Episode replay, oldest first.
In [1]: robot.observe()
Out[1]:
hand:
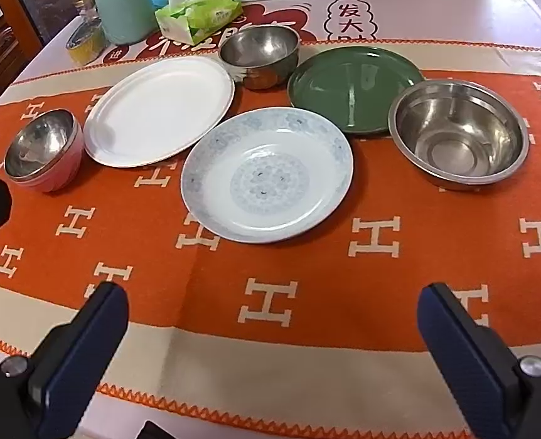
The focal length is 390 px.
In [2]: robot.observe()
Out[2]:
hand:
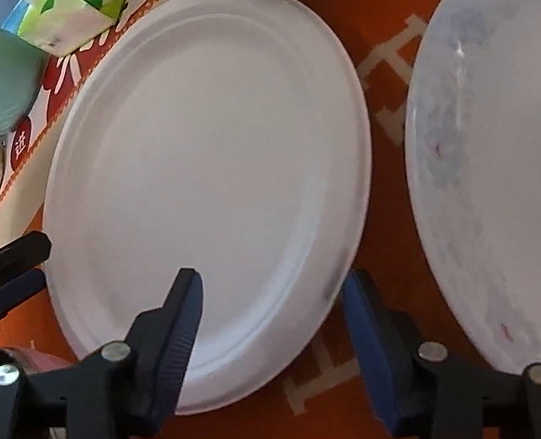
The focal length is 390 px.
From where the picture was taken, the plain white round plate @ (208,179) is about 0.182 metres away.
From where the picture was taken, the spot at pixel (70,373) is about 0.072 metres away.
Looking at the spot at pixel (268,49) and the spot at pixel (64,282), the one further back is the spot at pixel (64,282).
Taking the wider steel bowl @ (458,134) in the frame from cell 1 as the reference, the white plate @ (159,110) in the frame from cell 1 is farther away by 0.121 metres.
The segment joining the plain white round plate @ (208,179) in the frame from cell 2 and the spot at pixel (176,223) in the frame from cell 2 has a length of 0.028 metres.
